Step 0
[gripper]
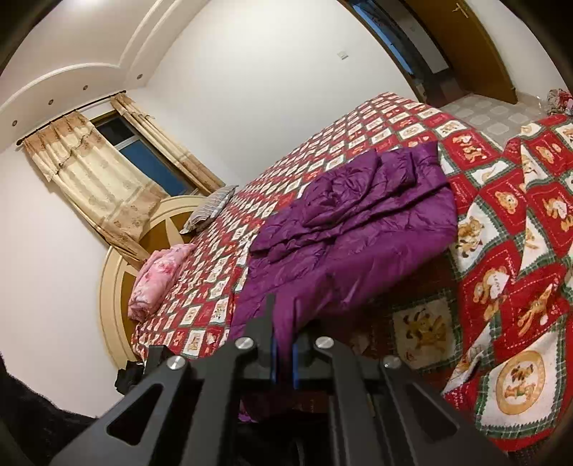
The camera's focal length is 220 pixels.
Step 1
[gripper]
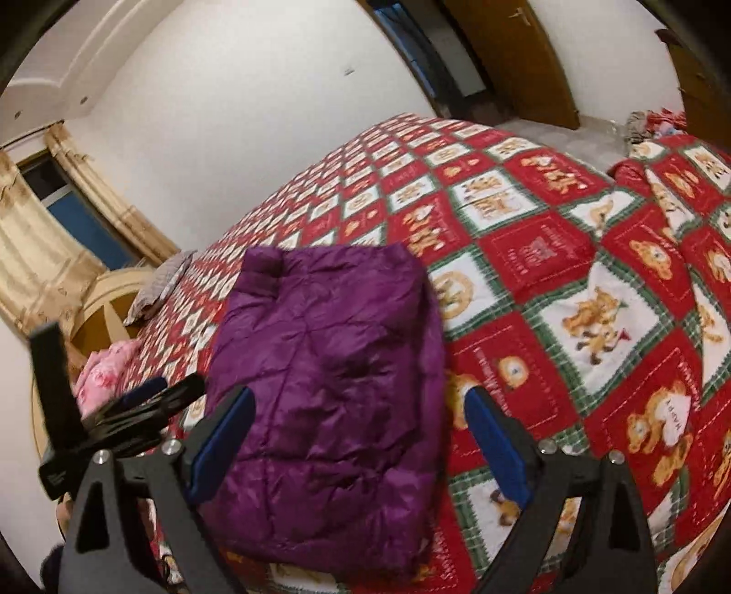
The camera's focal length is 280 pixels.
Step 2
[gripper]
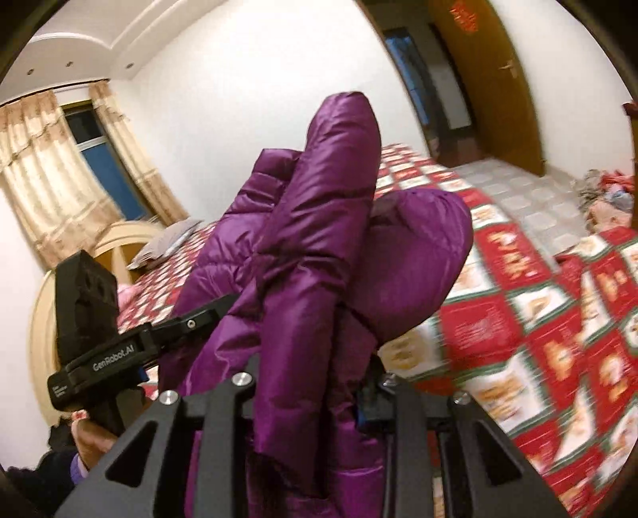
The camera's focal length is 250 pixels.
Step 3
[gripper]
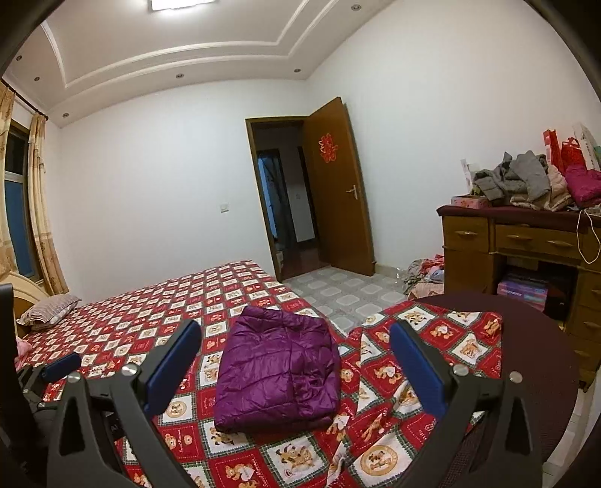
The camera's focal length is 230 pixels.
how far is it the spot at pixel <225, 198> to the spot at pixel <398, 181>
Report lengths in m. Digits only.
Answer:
1.7
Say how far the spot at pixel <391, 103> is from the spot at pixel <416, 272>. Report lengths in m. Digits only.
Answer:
1.5
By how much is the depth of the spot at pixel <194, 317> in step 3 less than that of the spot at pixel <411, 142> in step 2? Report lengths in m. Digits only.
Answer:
0.9
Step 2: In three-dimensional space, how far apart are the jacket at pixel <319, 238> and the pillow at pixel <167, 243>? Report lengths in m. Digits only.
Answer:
1.6
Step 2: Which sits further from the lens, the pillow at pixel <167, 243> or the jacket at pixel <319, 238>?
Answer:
pillow
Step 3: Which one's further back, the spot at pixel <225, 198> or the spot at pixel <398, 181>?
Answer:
spot at pixel <225, 198>
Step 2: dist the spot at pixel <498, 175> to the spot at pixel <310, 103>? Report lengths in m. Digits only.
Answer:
1.8
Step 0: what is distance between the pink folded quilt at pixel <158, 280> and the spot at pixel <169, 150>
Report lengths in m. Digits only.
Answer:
1.6
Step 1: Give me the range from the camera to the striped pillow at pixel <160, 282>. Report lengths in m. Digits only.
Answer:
1.3
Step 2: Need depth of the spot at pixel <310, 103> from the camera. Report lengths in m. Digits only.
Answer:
1.7
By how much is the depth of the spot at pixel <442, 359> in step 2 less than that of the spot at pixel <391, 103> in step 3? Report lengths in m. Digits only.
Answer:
1.3
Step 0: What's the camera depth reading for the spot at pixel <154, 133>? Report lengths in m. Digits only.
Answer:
2.0
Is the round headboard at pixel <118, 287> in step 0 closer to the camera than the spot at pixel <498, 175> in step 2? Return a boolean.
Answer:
True
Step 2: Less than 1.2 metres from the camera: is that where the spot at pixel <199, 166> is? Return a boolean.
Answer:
False
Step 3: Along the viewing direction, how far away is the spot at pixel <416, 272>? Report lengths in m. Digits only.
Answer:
1.8
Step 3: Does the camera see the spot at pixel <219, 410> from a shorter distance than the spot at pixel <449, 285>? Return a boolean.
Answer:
True
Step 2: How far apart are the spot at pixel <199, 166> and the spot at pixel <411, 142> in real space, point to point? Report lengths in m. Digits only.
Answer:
2.0
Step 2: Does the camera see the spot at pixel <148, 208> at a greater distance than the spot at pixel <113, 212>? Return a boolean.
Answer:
True
